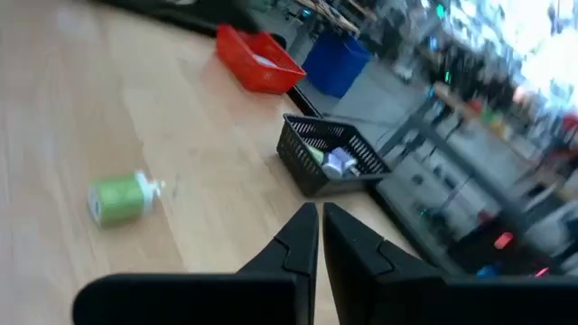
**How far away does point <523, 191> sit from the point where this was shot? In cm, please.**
Estimated at 219.9 cm.

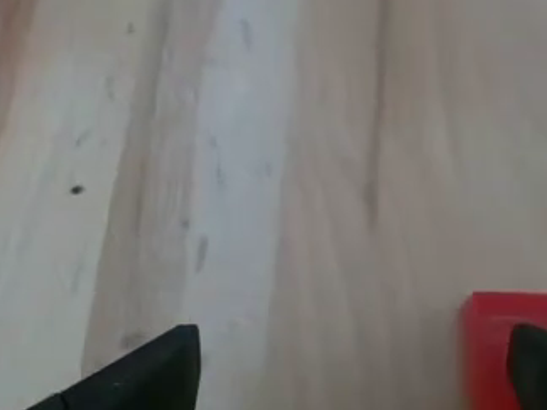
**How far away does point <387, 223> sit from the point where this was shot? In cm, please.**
Estimated at 13.6 cm.

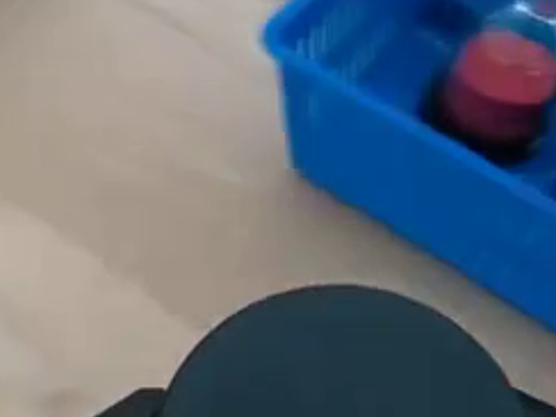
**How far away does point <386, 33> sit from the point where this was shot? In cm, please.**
Estimated at 27.4 cm.

